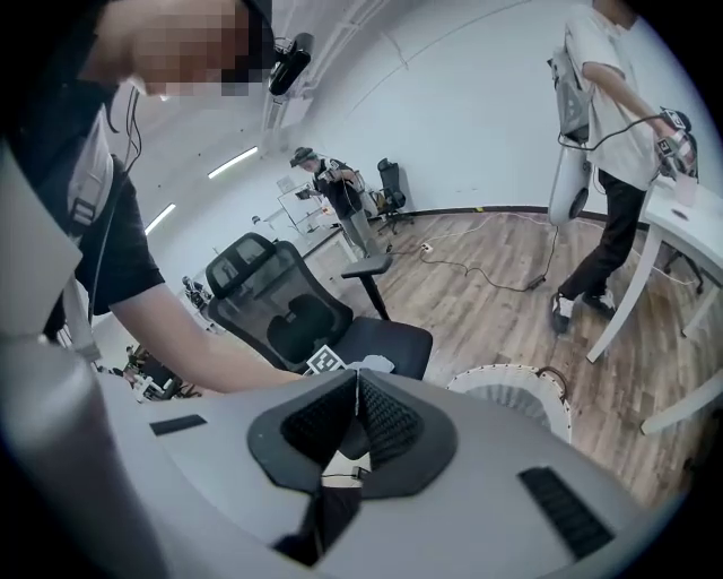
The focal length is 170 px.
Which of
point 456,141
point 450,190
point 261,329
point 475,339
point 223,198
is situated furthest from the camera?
point 223,198

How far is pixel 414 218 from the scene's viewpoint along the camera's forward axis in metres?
2.851

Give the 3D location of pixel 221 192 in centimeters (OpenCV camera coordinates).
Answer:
(-369.1, -245.6, 342.0)

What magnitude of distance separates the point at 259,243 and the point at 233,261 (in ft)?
0.491

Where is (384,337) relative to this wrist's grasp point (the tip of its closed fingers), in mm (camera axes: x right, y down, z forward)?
(97, 154, 562)

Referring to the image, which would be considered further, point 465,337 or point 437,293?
point 437,293

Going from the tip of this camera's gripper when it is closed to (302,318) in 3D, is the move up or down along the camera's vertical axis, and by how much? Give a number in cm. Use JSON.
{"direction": "down", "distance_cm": 10.4}

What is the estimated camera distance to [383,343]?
650 millimetres

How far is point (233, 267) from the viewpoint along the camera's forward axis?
681mm

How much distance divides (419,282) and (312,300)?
41.74 inches

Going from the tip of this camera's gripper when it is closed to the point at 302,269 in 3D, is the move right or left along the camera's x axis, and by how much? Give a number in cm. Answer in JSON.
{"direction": "left", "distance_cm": 29.5}

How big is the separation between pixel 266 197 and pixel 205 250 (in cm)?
222.4

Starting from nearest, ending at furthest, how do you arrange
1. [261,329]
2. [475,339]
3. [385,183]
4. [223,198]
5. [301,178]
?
[261,329] < [475,339] < [385,183] < [223,198] < [301,178]

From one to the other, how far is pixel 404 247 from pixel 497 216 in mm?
1256

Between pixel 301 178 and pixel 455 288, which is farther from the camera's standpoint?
pixel 301 178

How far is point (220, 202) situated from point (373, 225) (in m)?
4.063

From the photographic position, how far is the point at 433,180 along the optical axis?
2187 mm

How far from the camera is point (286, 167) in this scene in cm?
418.4

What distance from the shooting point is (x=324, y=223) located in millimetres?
3398

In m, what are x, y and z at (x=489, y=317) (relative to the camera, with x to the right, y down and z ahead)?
(0.815, 0.199, 0.938)

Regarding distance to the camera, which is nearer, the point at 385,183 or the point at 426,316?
the point at 426,316

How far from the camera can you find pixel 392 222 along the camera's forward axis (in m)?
2.973

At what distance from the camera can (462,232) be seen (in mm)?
1812

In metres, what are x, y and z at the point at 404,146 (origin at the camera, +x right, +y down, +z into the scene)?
(0.635, -2.072, 2.086)

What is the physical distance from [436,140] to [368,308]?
228.8cm

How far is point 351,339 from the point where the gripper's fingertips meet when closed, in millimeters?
704

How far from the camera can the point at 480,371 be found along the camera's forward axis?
0.453 meters
